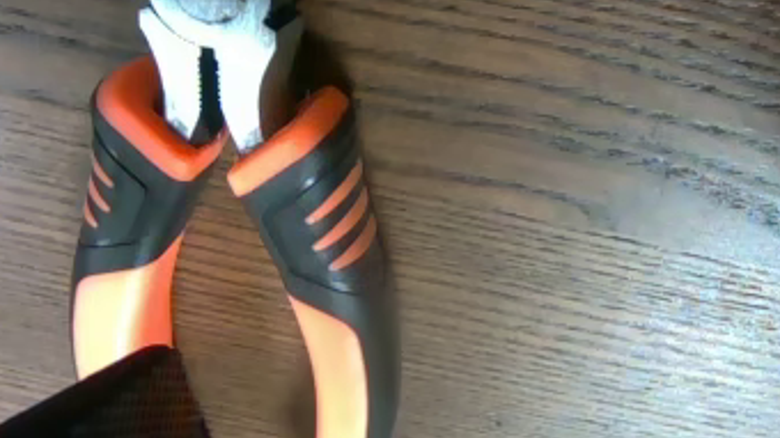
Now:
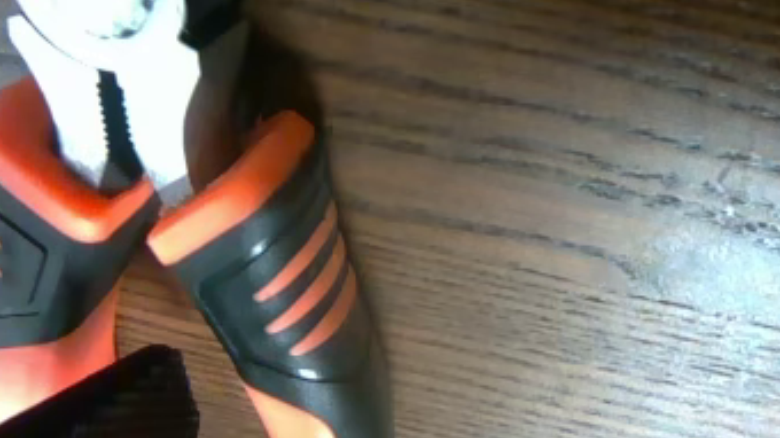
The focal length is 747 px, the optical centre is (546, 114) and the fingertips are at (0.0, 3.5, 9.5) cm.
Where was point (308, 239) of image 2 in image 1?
[344, 178]
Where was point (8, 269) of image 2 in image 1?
[115, 204]
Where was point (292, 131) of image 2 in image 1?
[334, 98]
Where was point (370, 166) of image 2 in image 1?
[389, 130]
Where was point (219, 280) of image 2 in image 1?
[277, 208]
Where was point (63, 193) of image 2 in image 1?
[165, 142]
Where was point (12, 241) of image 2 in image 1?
[122, 181]
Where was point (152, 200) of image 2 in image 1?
[226, 151]
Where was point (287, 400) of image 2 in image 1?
[323, 309]
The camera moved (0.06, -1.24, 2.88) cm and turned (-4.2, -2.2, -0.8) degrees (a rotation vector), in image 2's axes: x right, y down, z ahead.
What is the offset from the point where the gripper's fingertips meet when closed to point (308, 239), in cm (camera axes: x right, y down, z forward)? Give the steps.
In image 1: (344, 178)
Lens distortion: small
Without the rotation = (344, 178) rotated by (4.2, 2.2, 0.8) degrees = (375, 120)
Disparity in y = 120 - 239 = -119 px
Pixels from centre = 120 - 114 = 6 px
Depth = (focal length · move down - pixels from centre · move ahead) / disparity = (747 · (-1.24) - 6 · 2.88) / (-119) = (-926.28 - 17.28) / (-119) = -943.56 / (-119) = 7.9 cm
Right of the camera = (x - centre x) · depth / focal length = (308 - 546) · 7.9 / 747 = -2.5 cm
Down from the camera = (y - centre y) · depth / focal length = (239 - 114) · 7.9 / 747 = 1.3 cm
Offset = (right, down, depth) - fingertips = (-2.5, 1.3, 7.9) - (0.0, 3.5, 9.5) = (-2.5, -2.2, -1.6) cm
Would closing now pinch that exact spot? no
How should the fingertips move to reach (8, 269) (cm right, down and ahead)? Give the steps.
In image 1: (115, 204)
Lens distortion: small
Without the rotation = (115, 204) rotated by (4.2, 2.2, 0.8) degrees = (154, 142)
Disparity in x = 154 - 8 = 146 px
Pixels from centre = 154 - 546 = -392 px
Depth = (focal length · move right - pixels from centre · move ahead) / disparity = (747 · 0.06 - (-392) · 2.88) / 146 = (44.82 - (-1128.96)) / 146 = 1173.78 / 146 = 8.0 cm
Right of the camera = (x - centre x) · depth / focal length = (8 - 546) · 8.0 / 747 = -5.8 cm
Down from the camera = (y - centre y) · depth / focal length = (269 - 114) · 8.0 / 747 = 1.7 cm
Offset = (right, down, depth) - fingertips = (-5.8, 1.7, 8.0) - (0.0, 3.5, 9.5) = (-5.8, -1.8, -1.5) cm
Would closing now pinch that exact spot? no
